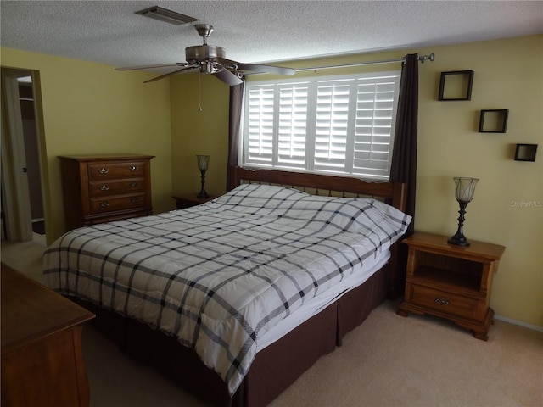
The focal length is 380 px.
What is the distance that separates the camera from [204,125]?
502 centimetres

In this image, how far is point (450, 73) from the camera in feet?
10.3

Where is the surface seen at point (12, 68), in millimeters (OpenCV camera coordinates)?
(-2604, -1359, 3793)

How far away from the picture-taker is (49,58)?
401cm

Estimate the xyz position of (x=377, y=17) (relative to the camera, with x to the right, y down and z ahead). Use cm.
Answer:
(69, -122, 247)

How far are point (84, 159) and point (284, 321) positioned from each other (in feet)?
9.69

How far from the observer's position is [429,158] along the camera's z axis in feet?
11.1

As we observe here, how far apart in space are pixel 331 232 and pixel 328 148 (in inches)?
45.7

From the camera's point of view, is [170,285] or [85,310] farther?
[170,285]

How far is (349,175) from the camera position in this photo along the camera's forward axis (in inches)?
150

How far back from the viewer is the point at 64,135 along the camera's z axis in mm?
4281

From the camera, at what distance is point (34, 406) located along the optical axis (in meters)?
1.29

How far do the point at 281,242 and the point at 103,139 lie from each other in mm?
3028

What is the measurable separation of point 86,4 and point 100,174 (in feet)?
6.90

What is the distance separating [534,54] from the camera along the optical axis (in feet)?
9.29

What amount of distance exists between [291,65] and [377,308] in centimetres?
263

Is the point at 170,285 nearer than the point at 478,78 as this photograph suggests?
Yes

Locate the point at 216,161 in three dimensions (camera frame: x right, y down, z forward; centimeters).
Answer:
(-72, -55, 496)

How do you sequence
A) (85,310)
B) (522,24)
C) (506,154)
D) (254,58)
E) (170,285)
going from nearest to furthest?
(85,310) → (170,285) → (522,24) → (506,154) → (254,58)

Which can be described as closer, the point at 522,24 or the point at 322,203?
the point at 522,24

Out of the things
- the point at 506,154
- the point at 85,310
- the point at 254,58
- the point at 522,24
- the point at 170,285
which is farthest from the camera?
the point at 254,58

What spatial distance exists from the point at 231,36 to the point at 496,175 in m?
2.43

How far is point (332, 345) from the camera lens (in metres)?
2.64
